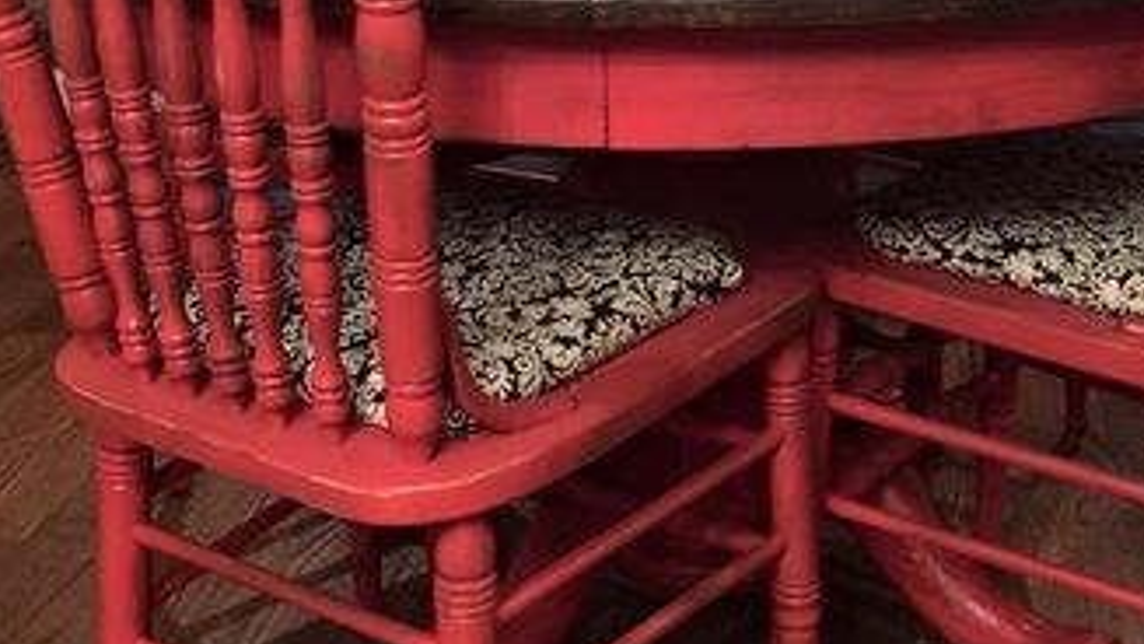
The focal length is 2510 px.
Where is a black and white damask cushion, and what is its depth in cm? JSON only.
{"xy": [526, 292], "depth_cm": 191.3}
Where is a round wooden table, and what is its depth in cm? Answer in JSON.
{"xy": [855, 22], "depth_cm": 175.1}
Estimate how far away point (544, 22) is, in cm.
173.1
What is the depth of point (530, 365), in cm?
183.5
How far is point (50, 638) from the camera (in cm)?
237.7
